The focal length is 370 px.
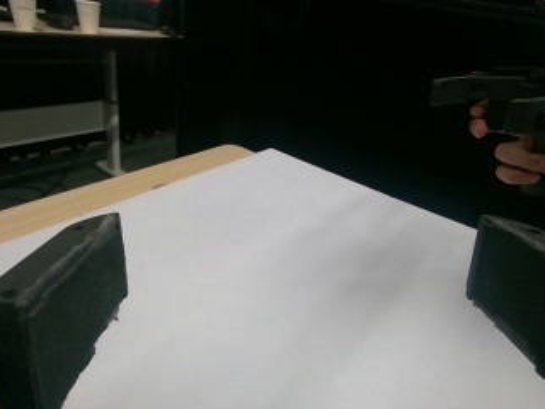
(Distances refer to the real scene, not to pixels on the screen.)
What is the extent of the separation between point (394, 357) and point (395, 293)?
91 millimetres

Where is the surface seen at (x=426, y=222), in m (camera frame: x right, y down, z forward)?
(0.238, 0.028, 0.575)

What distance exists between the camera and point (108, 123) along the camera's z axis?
179.8 cm

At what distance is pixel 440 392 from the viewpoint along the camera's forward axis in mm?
311

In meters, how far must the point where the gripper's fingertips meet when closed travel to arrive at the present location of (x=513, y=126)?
0.234

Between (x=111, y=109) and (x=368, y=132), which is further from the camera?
(x=111, y=109)

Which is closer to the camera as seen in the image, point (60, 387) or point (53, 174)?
point (60, 387)

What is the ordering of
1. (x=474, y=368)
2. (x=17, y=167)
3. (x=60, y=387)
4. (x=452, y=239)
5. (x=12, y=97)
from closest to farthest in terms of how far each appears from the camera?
(x=60, y=387) → (x=474, y=368) → (x=452, y=239) → (x=12, y=97) → (x=17, y=167)

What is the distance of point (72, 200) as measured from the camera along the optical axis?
50.6 cm

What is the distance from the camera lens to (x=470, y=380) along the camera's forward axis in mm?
327

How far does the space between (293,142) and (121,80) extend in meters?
1.434

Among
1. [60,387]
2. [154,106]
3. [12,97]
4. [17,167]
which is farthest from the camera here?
[154,106]

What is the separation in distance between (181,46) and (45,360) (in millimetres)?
1523

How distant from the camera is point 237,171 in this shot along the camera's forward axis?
61.5 centimetres

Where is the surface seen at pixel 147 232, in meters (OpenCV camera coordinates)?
(-0.148, 0.033, 0.434)

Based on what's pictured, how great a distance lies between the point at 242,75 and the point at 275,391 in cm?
127.9

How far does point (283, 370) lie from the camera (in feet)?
0.997

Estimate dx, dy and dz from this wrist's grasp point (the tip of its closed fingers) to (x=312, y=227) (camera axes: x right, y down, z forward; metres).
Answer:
(0.047, 0.024, 0.392)

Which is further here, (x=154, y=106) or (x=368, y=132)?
(x=154, y=106)

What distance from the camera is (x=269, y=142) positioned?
1.381m

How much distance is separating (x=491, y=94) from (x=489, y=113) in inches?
0.79

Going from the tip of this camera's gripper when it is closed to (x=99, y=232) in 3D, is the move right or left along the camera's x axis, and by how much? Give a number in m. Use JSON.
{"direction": "left", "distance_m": 0.045}

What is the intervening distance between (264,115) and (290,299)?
107.6cm

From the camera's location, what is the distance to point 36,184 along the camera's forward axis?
180.9 centimetres

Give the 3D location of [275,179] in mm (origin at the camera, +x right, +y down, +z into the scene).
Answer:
(4, -41, 614)

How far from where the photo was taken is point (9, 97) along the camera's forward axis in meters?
1.668

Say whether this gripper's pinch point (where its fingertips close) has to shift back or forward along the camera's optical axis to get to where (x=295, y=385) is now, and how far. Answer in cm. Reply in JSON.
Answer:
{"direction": "forward", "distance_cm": 18.0}
